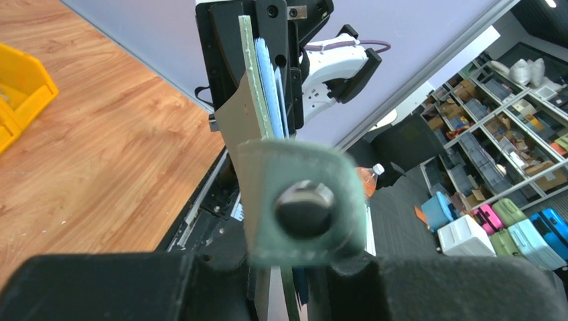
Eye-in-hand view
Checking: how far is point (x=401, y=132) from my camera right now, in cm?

265 cm.

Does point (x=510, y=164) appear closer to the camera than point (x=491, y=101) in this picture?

Yes.

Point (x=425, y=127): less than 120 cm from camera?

No.

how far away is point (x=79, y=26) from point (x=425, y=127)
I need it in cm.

252 cm.

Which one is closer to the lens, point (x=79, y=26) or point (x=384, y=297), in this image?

Point (x=384, y=297).

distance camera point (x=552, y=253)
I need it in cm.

279 cm.

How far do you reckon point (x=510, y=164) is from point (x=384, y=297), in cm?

489 cm.

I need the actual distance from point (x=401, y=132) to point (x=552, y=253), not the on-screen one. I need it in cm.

193 cm.

